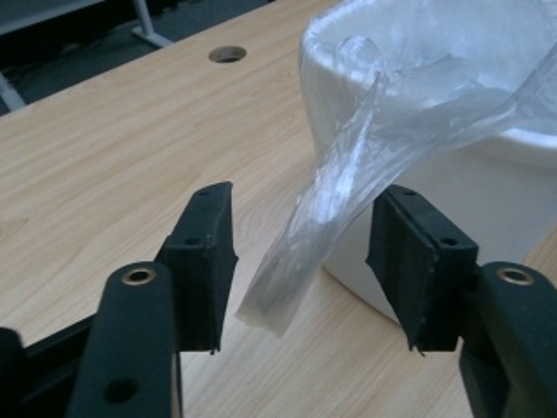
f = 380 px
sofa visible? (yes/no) no
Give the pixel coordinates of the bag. (322, 235)
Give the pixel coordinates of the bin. (462, 201)
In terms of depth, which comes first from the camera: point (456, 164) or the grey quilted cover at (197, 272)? I don't see the grey quilted cover anywhere in the frame.
